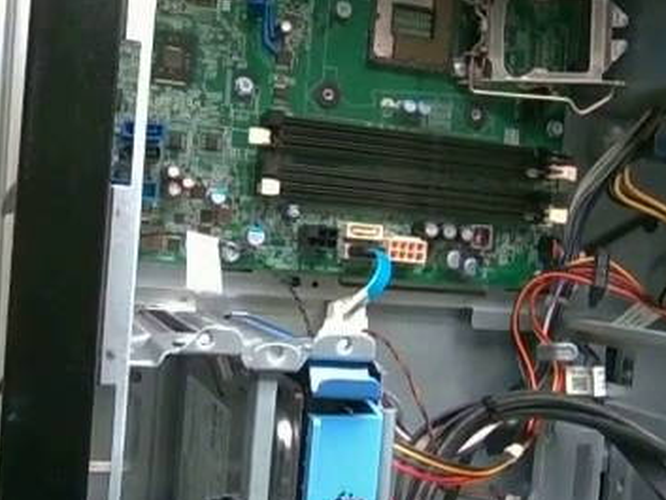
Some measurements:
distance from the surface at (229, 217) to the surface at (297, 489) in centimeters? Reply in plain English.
I'd say 16 centimetres.
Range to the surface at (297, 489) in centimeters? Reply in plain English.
20 centimetres.
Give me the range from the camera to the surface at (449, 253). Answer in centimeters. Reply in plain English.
Maybe 36 centimetres.
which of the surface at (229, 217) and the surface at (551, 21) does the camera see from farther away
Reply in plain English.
The more distant is the surface at (551, 21).
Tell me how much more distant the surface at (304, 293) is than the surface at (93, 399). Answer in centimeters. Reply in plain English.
The surface at (304, 293) sits 20 centimetres further back.
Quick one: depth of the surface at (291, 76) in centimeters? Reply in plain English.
Estimated at 34 centimetres.
